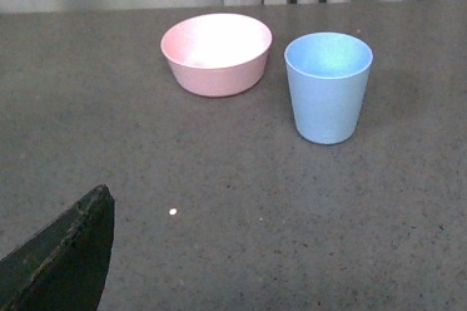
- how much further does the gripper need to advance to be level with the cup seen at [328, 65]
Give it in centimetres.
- 34.1 centimetres.
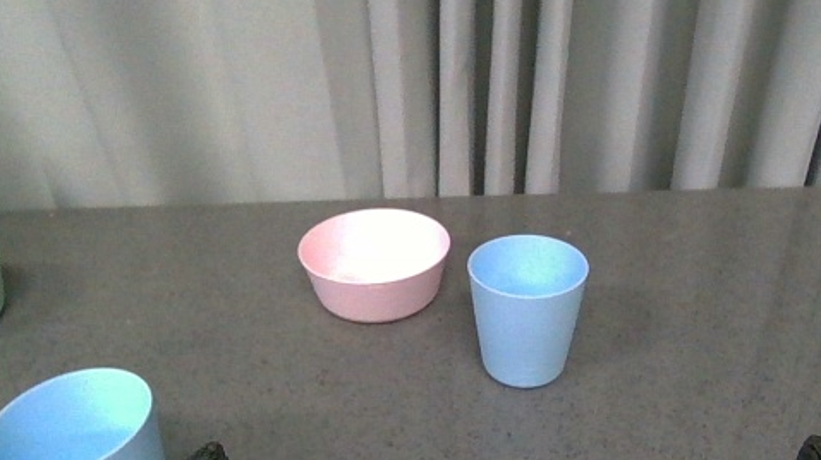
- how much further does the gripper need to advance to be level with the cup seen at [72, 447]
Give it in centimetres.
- 19.6 centimetres.
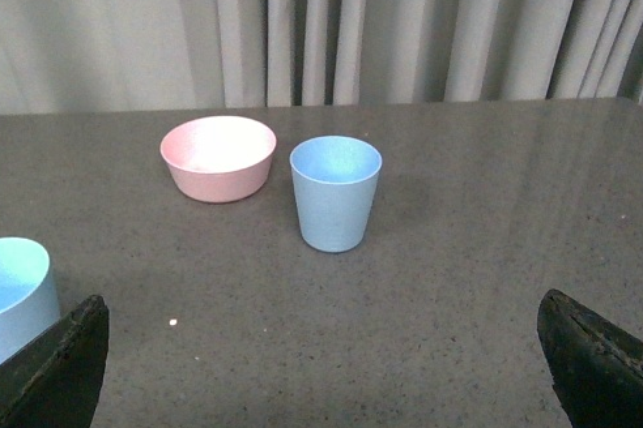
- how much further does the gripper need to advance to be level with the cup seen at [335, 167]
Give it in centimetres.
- 34.1 centimetres.
